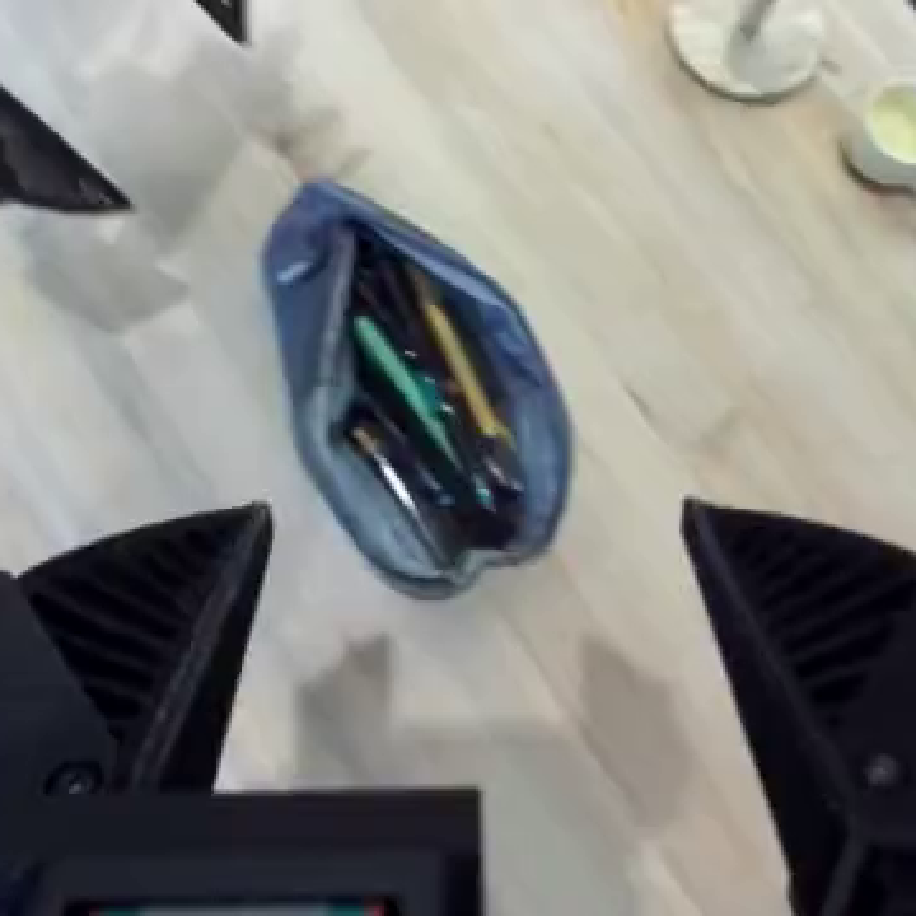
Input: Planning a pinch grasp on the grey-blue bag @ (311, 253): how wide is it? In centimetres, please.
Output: approx. 12 centimetres
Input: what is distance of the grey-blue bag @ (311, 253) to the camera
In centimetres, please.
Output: approx. 47 centimetres
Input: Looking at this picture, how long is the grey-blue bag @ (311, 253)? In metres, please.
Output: approx. 0.22 metres
